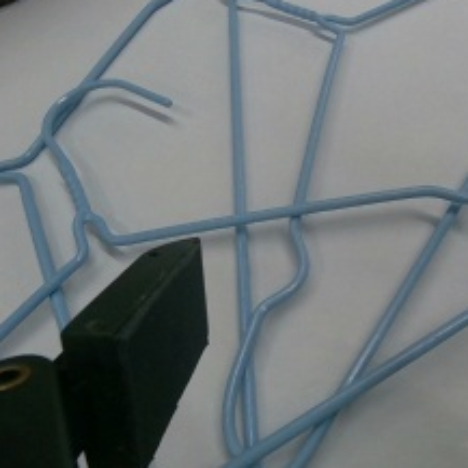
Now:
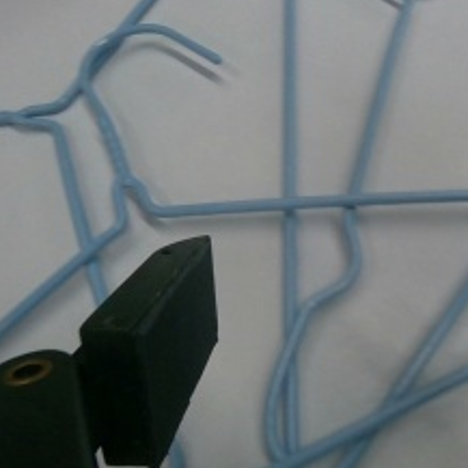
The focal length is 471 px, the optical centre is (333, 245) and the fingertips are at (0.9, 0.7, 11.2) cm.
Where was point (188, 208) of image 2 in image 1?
[145, 234]
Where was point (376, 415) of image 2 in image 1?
[330, 400]
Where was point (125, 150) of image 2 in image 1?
[85, 190]
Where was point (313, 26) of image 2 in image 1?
[257, 67]
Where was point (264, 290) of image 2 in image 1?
[219, 301]
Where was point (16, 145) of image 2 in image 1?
out of view
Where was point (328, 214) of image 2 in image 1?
[277, 227]
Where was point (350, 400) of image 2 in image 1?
[305, 393]
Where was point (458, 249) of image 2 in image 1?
[400, 245]
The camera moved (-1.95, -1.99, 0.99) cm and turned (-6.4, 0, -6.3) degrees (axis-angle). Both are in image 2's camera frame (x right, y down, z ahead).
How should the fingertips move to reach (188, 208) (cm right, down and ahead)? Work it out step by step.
Match in image 1: (145, 234)
Lens distortion: small
Corrected for the turn = (145, 234) rotated by (6.4, 0, 6.3) degrees = (148, 160)
Parallax in y = 160 - 208 = -48 px
Pixels from centre = 160 - 245 = -85 px
Depth = (focal length * move down - pixels from centre * move ahead) / parallax = (471 * (-1.99) - (-85) * 0.99) / (-48) = (-937.29 - (-84.15)) / (-48) = -853.14 / (-48) = 17.8 cm
Right of the camera = (x - centre x) * depth / focal length = (188 - 333) * 17.8 / 471 = -5.5 cm
Down from the camera = (y - centre y) * depth / focal length = (208 - 245) * 17.8 / 471 = -1.4 cm
From the fingertips = (right, down, depth) - fingertips = (-5.5, -1.4, 17.8) - (0.9, 0.7, 11.2) = (-6.4, -2.1, 6.6) cm
If I closed now, would that point be between the fingertips? no
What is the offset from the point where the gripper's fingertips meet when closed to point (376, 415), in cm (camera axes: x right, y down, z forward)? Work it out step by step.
Match in image 1: (330, 400)
Lens distortion: small
Corrected for the turn = (330, 400) rotated by (6.4, 0, 6.3) degrees = (316, 342)
Parallax in y = 342 - 415 = -73 px
Pixels from centre = 342 - 245 = 97 px
Depth = (focal length * move down - pixels from centre * move ahead) / parallax = (471 * (-1.99) - 97 * 0.99) / (-73) = (-937.29 - 96.03) / (-73) = -1033.32 / (-73) = 14.2 cm
Right of the camera = (x - centre x) * depth / focal length = (376 - 333) * 14.2 / 471 = 1.3 cm
Down from the camera = (y - centre y) * depth / focal length = (415 - 245) * 14.2 / 471 = 5.1 cm
From the fingertips = (right, down, depth) - fingertips = (1.3, 5.1, 14.2) - (0.9, 0.7, 11.2) = (0.4, 4.4, 3.0) cm
If I closed now, would that point be between the fingertips? no
